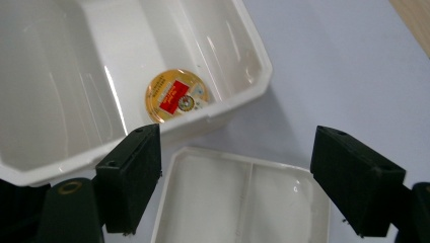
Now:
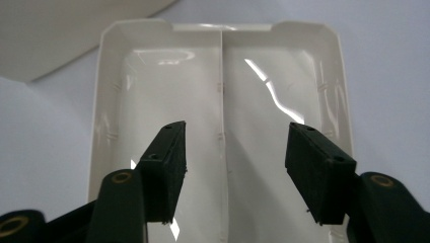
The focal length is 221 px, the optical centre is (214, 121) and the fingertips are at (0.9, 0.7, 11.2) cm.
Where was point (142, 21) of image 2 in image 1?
[201, 150]
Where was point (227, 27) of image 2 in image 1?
[256, 161]
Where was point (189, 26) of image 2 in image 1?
[231, 156]
